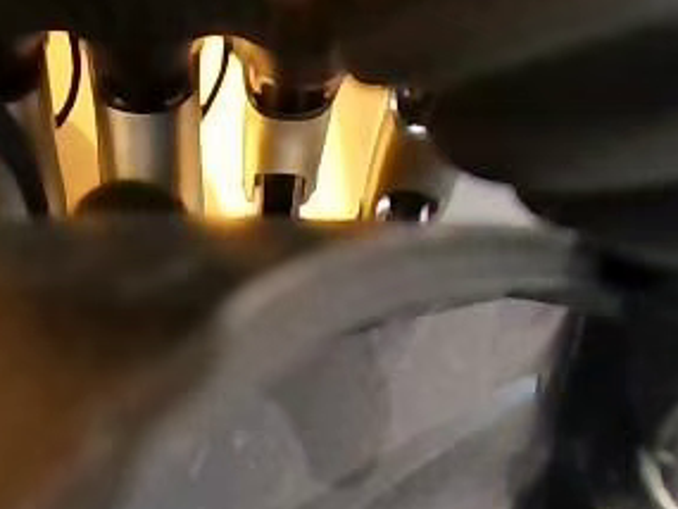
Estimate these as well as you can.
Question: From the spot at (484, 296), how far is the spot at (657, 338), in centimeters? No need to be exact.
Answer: About 2cm, straight-line.

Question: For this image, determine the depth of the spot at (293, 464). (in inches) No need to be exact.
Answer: Maybe 3in.

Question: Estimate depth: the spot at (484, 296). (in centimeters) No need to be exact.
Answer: Estimated at 8cm.

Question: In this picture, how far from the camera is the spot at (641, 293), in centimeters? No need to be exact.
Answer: The camera is 8cm from the spot at (641, 293).

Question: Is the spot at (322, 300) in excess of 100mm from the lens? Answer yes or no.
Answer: no

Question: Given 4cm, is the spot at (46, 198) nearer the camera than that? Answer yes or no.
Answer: no

